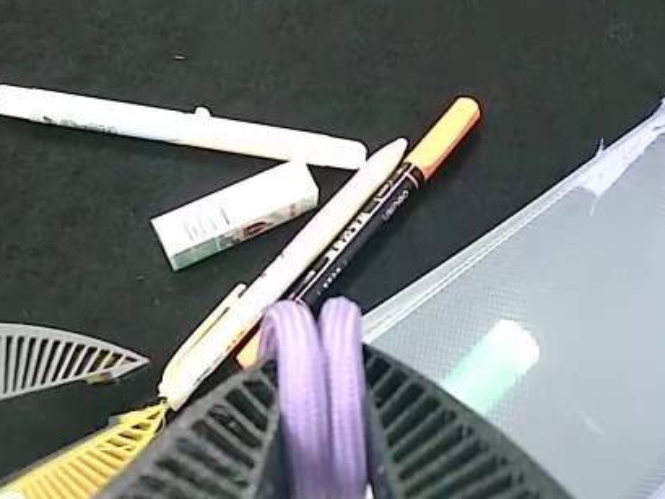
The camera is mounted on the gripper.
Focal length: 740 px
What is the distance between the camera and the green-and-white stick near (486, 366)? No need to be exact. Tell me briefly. 27 centimeters, roughly.
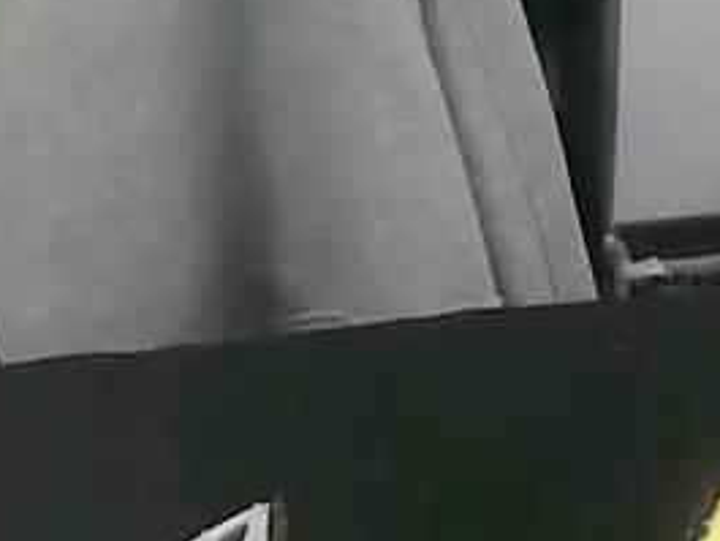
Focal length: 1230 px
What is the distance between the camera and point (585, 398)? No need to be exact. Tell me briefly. 51 centimeters, roughly.
